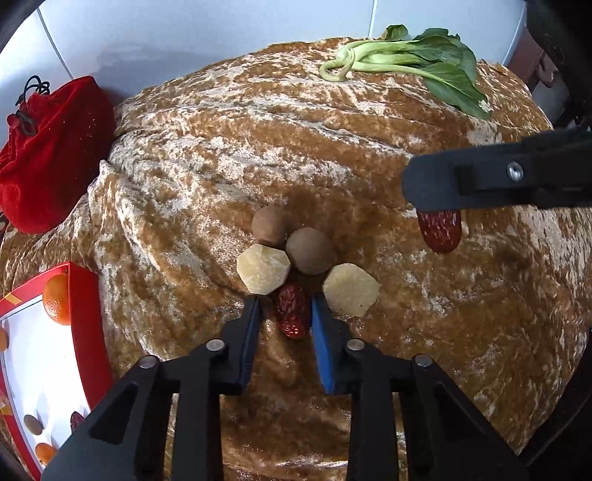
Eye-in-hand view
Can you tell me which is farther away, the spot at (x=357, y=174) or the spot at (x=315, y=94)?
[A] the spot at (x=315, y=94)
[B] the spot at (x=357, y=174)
[A]
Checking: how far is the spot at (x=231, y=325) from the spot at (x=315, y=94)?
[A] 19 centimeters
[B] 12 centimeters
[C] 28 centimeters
[A]
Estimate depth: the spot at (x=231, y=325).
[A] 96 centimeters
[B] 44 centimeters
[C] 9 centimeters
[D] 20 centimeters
[C]
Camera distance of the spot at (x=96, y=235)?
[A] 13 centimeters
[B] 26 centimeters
[A]
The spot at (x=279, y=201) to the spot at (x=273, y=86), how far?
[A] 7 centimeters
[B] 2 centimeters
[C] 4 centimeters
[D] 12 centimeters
[D]
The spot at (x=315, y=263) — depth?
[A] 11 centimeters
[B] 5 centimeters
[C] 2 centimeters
[A]
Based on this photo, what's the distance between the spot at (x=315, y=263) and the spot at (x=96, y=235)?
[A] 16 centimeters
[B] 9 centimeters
[A]
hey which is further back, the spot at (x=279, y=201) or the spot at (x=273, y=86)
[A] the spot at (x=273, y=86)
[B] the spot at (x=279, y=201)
[A]
